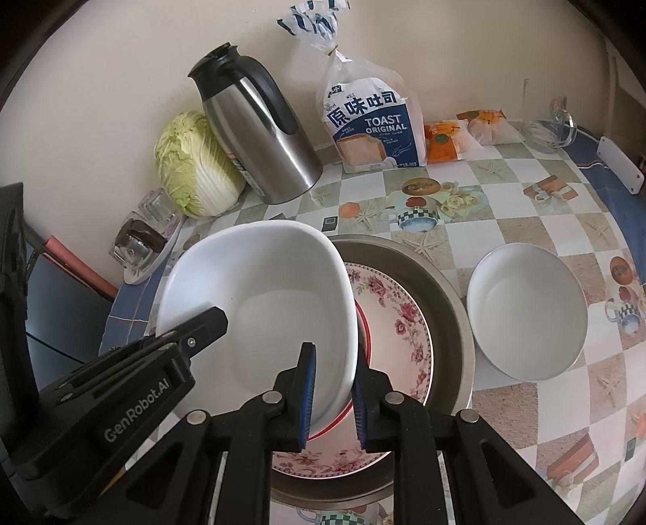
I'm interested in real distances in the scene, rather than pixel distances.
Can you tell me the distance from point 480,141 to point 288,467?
0.473m

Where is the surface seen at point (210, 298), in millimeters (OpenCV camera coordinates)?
(-73, 9, 142)

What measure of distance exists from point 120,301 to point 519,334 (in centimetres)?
80.2

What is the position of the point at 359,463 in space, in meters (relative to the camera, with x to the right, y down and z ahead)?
(0.021, 0.116, 0.129)

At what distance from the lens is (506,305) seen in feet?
0.572

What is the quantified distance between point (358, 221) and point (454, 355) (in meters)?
0.213

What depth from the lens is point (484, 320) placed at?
6.77 inches

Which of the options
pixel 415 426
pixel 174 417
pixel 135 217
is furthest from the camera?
pixel 135 217

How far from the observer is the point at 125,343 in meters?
0.397

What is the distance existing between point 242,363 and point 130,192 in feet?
2.496

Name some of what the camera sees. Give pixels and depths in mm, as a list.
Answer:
- big white squarish ceramic bowl (258,298): 162 mm
- round metal pan (447,295): 164 mm
- floral plate (399,322): 188 mm

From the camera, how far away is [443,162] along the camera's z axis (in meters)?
0.308

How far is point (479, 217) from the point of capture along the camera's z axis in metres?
0.245

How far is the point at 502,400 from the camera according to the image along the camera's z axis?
0.157 meters

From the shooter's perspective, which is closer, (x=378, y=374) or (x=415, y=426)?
(x=415, y=426)

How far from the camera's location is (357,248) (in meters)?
0.225

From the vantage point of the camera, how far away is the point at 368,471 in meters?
0.123
